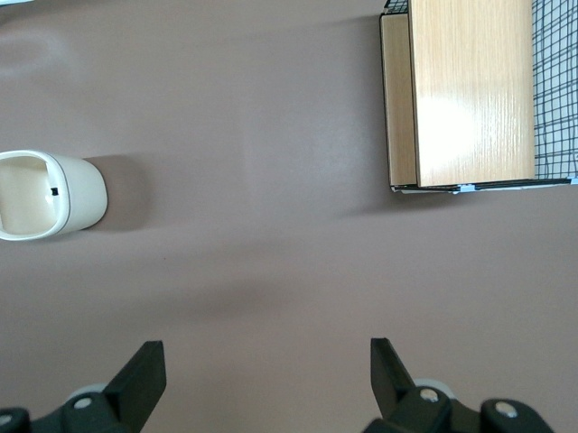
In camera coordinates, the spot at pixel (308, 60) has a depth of 604 mm.
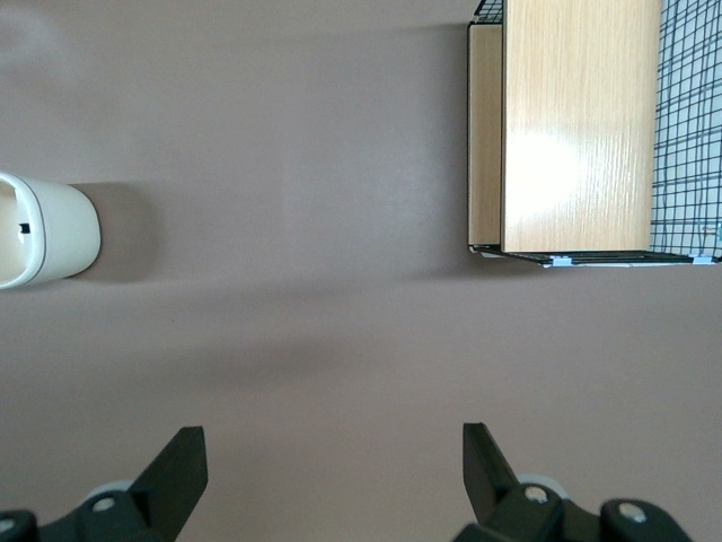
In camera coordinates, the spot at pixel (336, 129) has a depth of 589 mm.
